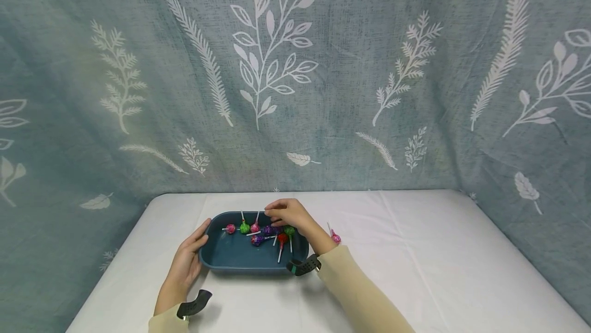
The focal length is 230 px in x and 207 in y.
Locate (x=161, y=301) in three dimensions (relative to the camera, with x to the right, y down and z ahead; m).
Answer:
(-0.238, 0.282, 0.426)

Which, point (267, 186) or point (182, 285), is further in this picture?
point (267, 186)

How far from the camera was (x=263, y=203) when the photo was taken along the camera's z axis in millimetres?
720

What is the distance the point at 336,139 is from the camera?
61.3cm

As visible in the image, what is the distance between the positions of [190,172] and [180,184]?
0.076 m

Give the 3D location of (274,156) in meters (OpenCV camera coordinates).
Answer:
(-0.041, -0.030, 0.643)

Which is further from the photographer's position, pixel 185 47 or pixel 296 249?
pixel 296 249

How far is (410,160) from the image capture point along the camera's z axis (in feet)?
2.149

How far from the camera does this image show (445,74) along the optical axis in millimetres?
470

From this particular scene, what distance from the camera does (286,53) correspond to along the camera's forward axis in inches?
18.30

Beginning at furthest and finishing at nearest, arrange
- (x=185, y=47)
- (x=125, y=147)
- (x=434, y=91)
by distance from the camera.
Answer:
(x=125, y=147) > (x=434, y=91) > (x=185, y=47)

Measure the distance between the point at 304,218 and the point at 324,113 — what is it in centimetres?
28.3

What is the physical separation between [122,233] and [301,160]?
21.67 inches

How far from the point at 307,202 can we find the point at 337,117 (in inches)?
11.74

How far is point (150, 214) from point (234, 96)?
47.3 cm

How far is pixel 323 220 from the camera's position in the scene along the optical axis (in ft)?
2.126

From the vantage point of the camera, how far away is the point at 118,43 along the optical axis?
0.440 m

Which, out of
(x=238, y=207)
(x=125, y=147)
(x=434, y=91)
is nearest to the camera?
(x=434, y=91)

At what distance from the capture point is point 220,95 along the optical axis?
0.518 meters

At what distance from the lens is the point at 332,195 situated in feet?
2.400

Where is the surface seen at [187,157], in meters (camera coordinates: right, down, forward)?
(-0.285, -0.027, 0.645)

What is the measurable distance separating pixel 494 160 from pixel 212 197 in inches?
31.05

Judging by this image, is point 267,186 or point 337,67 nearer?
point 337,67
